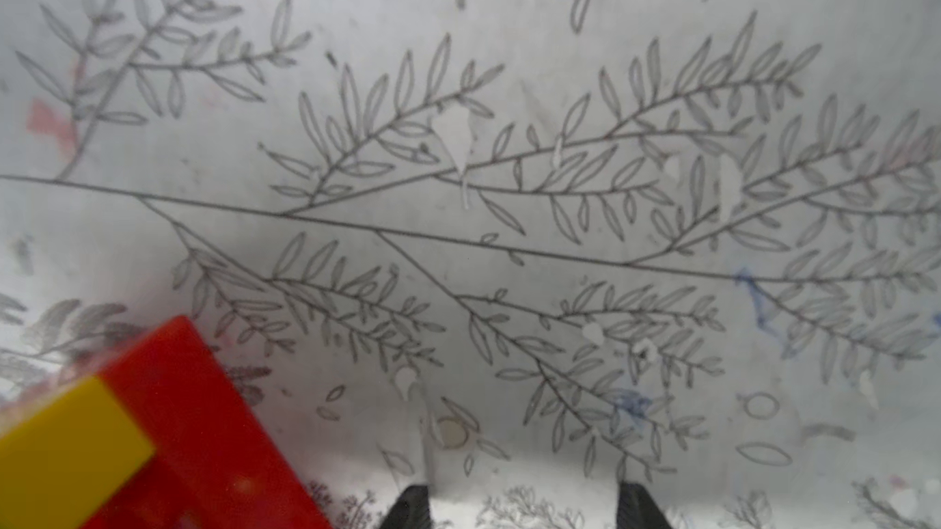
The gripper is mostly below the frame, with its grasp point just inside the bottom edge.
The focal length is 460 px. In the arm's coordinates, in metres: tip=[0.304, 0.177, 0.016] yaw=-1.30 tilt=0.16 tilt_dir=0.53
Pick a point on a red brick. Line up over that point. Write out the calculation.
Red brick: at (193, 478)
Spot straight below the gripper: (526, 490)
Gap right in the image ≈ -0.060 m
Gap up in the image ≈ 0.015 m
Image right, in the arm's axes = (cos(yaw), sin(yaw)) = (cos(-1.30), sin(-1.30)) = (0.267, -0.964)
Image up, in the arm's axes = (-sin(yaw), cos(yaw)) = (0.964, 0.267)
Move = gap right × image right + gap up × image up = -0.060 × (0.267, -0.964) + 0.015 × (0.964, 0.267) = (-0.002, 0.062) m
Target = tip + move = (0.304, 0.177) + (-0.002, 0.062) = (0.302, 0.239) m
Distance to move = √((-0.002)² + 0.062²) = 0.062 m
Lined up before the move (within 0.02 m)? 0.062 ≥ 0.02, so no
